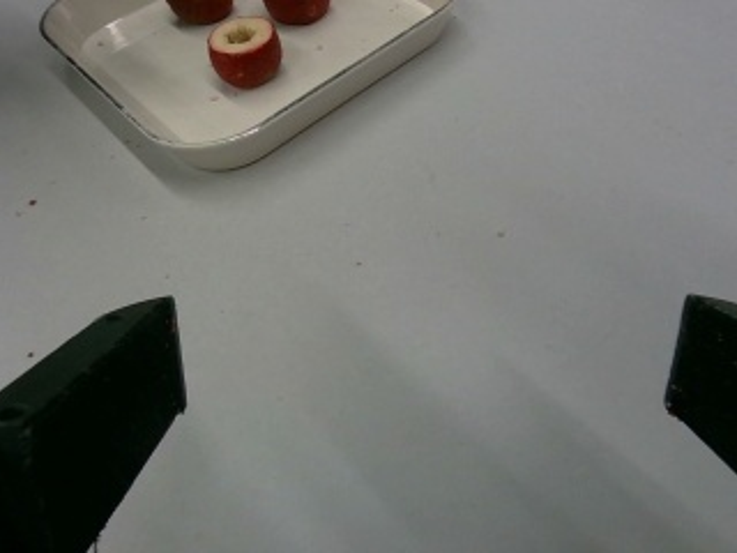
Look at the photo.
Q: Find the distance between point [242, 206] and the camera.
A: 7.0 inches from the camera.
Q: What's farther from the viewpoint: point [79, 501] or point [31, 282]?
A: That's point [31, 282].
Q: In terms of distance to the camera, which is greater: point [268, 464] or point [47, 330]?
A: My answer is point [47, 330].
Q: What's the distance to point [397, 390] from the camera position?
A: It's roughly 5.3 inches from the lens.
